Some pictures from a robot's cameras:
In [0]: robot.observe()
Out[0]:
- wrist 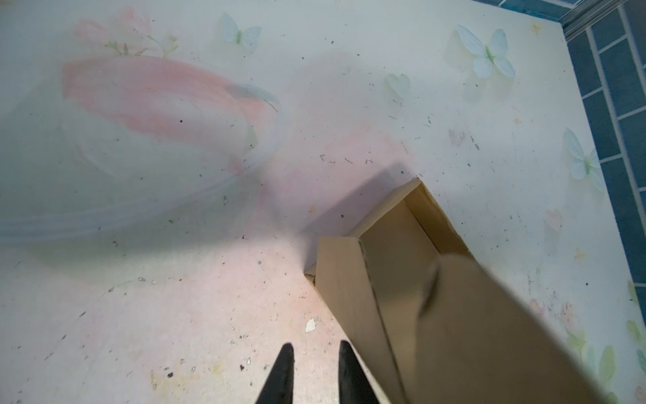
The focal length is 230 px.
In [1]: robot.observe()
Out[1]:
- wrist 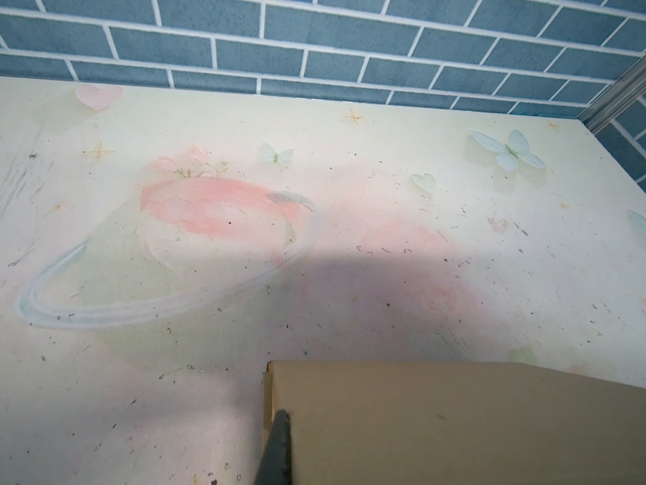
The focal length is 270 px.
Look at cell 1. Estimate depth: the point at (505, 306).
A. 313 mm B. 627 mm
A.
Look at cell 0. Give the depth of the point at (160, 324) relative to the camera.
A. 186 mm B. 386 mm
A.
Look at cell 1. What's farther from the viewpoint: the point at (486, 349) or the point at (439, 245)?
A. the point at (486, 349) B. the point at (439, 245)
B.
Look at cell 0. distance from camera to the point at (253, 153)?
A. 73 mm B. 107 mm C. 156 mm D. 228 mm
D.
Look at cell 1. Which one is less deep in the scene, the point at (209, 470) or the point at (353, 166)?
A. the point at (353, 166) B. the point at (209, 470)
B.
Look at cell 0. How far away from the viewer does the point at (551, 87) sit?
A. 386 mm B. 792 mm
A.
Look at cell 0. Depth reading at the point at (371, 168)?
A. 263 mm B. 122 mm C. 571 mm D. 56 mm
A.
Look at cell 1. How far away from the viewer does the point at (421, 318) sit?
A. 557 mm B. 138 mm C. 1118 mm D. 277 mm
D.
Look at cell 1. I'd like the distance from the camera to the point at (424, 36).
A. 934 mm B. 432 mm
B.
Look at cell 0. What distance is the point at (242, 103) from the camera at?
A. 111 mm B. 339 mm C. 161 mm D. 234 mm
D.
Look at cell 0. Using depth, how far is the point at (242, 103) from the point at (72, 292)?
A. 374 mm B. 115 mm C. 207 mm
C.
